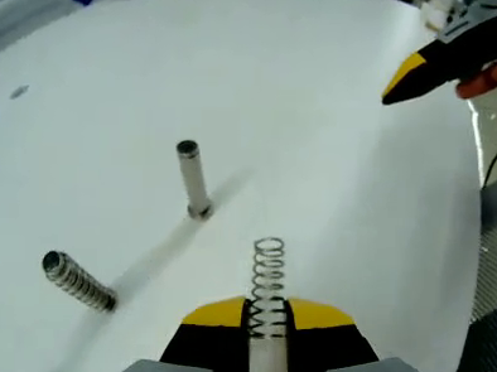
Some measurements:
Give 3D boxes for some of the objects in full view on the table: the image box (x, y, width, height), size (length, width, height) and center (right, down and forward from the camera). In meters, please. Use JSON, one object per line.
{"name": "metal cylindrical pin", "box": [177, 140, 36, 79], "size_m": [0.013, 0.009, 0.057], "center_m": [-0.031, 0.000, 0.153]}

